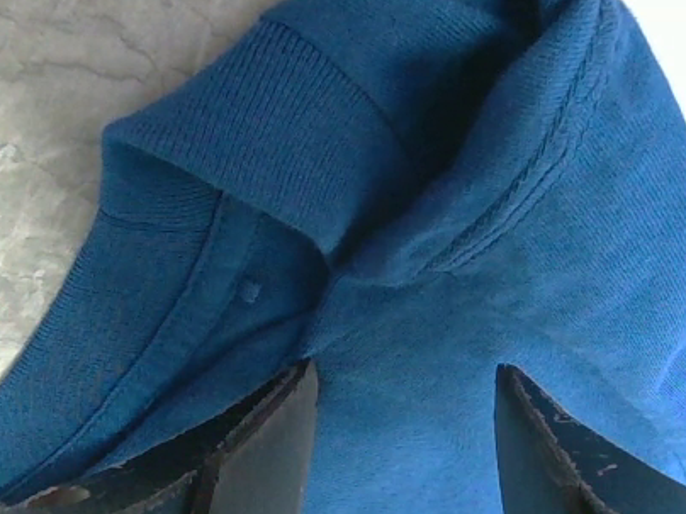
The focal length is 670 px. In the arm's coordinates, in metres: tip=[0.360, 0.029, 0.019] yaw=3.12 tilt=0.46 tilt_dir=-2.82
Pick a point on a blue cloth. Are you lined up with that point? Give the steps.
Blue cloth: pixel (432, 182)
Going straight down, the gripper lands at: (400, 375)
Gap right in the image ≈ 0.008 m
Gap up in the image ≈ 0.048 m
Image right, in the arm's axes = (cos(yaw), sin(yaw)) = (cos(3.12), sin(3.12)) = (-1.000, 0.022)
Image up, in the arm's axes = (-sin(yaw), cos(yaw)) = (-0.022, -1.000)
Move = gap right × image right + gap up × image up = 0.008 × (-1.000, 0.022) + 0.048 × (-0.022, -1.000) = (-0.009, -0.048) m
New position = tip + move = (0.360, 0.029) + (-0.009, -0.048) = (0.351, -0.019) m
Length of the move = √((-0.009)² + (-0.048)²) = 0.049 m
Lined up (within 0.02 m)? 0.049 ≥ 0.02, so no
